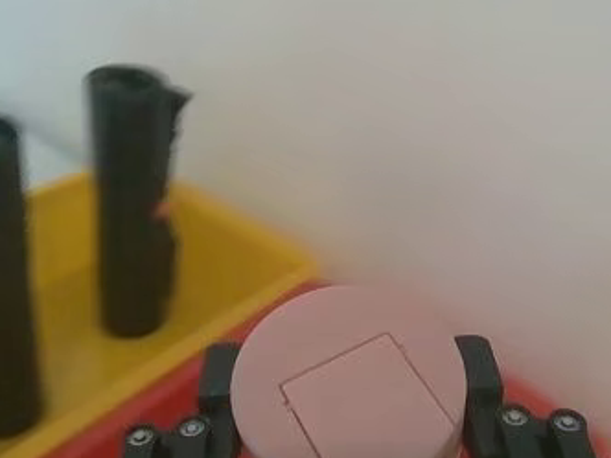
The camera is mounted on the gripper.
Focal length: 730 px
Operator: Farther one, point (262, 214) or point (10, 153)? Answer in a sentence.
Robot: Between point (262, 214) and point (10, 153), the object deeper in the scene is point (262, 214).
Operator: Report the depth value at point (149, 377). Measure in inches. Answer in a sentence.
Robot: Looking through the camera, point (149, 377) is about 13.0in away.
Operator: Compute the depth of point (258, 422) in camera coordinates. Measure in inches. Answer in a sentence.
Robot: The estimated depth of point (258, 422) from the camera is 5.9in.
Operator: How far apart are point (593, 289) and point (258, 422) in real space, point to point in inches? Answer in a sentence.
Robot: A straight line from point (593, 289) to point (258, 422) would be 10.0in long.
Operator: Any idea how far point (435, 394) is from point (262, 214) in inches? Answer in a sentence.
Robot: The Euclidean distance from point (435, 394) to point (262, 214) measures 14.8in.
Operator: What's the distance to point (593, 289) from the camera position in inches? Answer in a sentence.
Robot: Looking through the camera, point (593, 289) is about 14.0in away.
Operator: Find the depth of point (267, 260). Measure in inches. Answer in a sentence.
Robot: Relative to the camera, point (267, 260) sits at a depth of 17.0in.
